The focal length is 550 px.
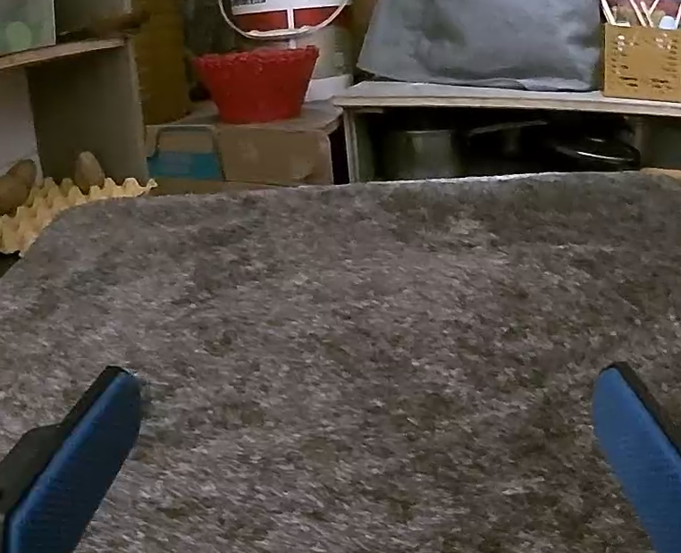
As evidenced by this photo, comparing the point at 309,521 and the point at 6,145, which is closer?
the point at 309,521

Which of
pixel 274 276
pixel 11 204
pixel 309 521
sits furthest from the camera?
pixel 11 204

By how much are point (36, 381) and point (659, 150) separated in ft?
3.460

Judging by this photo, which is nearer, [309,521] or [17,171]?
[309,521]

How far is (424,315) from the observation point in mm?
365

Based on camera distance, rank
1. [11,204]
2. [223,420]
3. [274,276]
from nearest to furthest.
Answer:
[223,420], [274,276], [11,204]

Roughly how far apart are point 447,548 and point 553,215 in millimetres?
375

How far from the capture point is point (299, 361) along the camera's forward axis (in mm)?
331

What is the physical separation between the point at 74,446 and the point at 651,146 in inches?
43.75

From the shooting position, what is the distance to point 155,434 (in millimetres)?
273

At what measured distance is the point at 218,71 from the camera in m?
0.889

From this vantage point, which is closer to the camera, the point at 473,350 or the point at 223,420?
the point at 223,420

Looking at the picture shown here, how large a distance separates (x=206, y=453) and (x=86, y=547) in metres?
0.080

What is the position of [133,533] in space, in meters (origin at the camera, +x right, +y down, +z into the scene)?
(-0.091, 0.115, 0.213)

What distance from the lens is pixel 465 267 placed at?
423 millimetres

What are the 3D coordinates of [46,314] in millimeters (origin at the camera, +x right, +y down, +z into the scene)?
(-231, 34, 390)

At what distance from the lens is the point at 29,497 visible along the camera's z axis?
0.071 m

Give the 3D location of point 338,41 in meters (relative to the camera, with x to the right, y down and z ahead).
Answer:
(-0.007, -0.492, 1.088)

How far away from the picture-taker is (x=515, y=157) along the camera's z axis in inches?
42.62

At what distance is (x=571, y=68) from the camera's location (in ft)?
2.848

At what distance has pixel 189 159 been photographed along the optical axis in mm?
913

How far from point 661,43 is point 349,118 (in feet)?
1.876

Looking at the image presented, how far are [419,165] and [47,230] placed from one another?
0.697 m
